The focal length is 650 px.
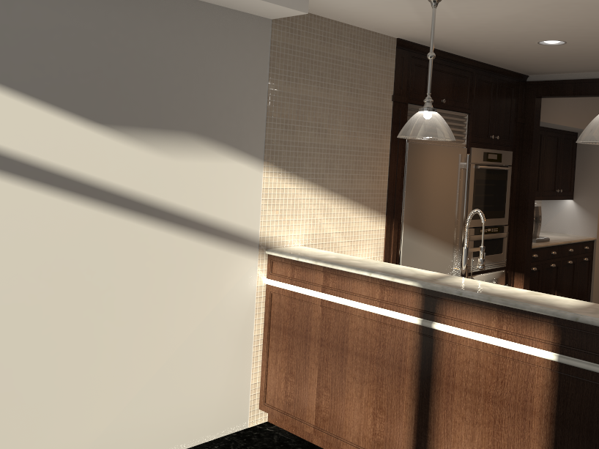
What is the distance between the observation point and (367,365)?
138 inches

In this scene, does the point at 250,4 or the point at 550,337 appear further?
the point at 250,4

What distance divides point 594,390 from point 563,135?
551cm

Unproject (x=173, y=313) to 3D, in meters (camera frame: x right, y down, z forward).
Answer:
(-0.68, 0.48, 3.58)

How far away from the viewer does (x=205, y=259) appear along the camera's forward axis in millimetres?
3684

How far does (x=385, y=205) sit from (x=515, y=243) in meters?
2.17

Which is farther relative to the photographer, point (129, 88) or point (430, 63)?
point (430, 63)

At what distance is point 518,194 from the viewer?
630cm

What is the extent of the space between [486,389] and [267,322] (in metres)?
1.47

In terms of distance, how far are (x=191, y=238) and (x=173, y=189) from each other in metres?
0.30

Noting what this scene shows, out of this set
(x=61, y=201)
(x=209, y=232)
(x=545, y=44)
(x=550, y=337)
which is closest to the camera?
(x=550, y=337)

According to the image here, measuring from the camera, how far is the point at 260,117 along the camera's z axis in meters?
3.84

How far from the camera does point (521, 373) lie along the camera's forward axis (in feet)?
9.49

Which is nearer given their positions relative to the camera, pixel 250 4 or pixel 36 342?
pixel 36 342

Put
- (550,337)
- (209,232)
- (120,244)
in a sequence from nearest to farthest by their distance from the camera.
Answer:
(550,337) → (120,244) → (209,232)

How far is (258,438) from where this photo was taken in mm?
3939

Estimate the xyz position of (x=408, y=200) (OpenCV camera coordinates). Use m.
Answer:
(0.84, -0.19, 5.00)

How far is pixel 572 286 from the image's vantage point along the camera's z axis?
24.4 feet

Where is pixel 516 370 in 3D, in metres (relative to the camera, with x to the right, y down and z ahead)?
(0.96, 0.64, 2.91)

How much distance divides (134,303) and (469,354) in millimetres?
1686

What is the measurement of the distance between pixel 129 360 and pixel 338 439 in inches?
48.0

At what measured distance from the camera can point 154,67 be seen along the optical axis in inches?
130

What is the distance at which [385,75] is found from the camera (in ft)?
15.2
